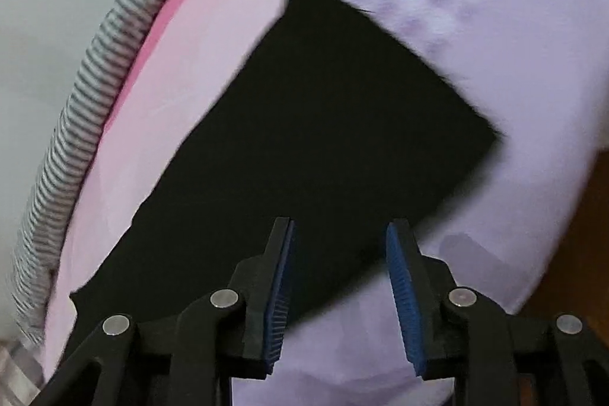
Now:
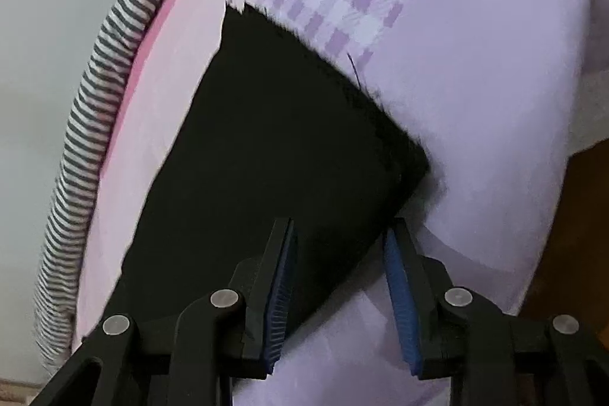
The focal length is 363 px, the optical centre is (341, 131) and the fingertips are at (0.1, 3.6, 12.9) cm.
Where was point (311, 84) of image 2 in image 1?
[384, 63]
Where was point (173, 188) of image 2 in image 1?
[205, 152]
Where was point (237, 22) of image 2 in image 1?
out of view
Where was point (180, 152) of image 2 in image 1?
[219, 115]
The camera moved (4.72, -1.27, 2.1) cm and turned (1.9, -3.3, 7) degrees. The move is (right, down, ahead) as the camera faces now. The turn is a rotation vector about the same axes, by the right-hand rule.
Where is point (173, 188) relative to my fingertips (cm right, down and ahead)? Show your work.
In image 1: (205, 152)
Lens distortion: too large to triangulate
Depth by eye ≈ 25.1 cm
Right of the camera ≈ -12.7 cm
Down from the camera ≈ 4.3 cm
From the fingertips = (right, down, depth) − fingertips = (-12.7, 4.3, 25.1) − (0.1, 3.6, 12.9) = (-12.8, 0.7, 12.2) cm
Would closing now pinch that exact spot? no
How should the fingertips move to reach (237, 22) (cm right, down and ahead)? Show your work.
In image 1: out of view, so can't triangulate
Depth by eye ≈ 24.3 cm
Right of the camera ≈ -7.4 cm
Down from the camera ≈ -7.8 cm
From the fingertips = (right, down, depth) − fingertips = (-7.4, -7.8, 24.3) − (0.1, 3.6, 12.9) = (-7.5, -11.4, 11.4) cm
Would closing now pinch that exact spot? no
